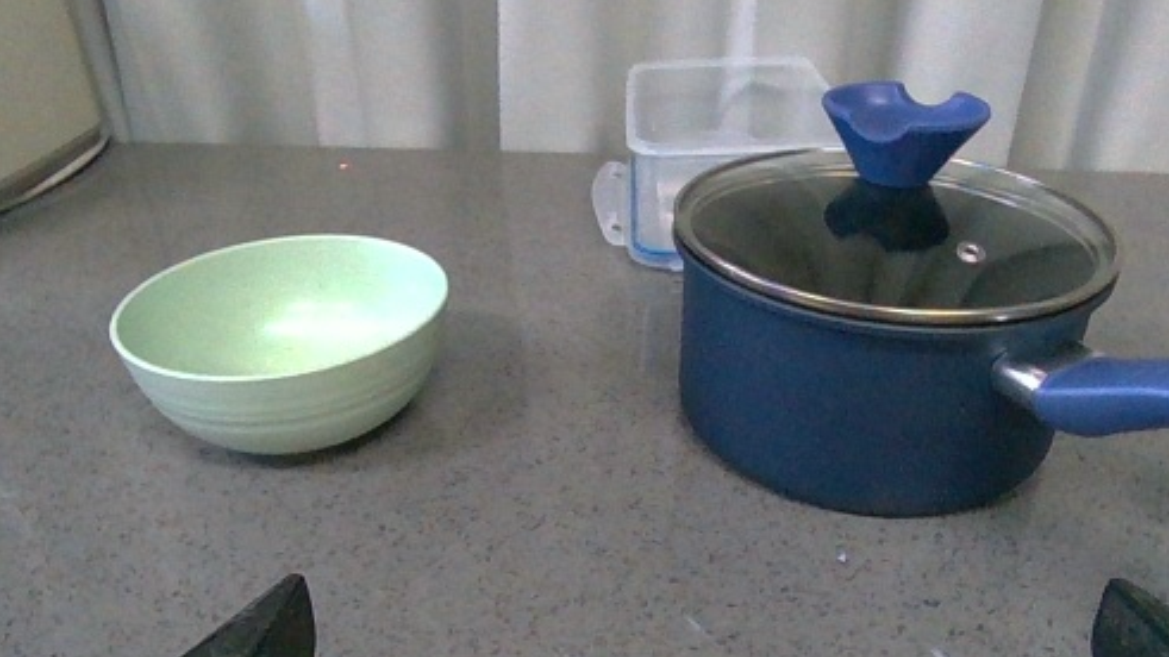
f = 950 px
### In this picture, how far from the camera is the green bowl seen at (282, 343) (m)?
approx. 0.433 m

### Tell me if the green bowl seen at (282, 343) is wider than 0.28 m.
nope

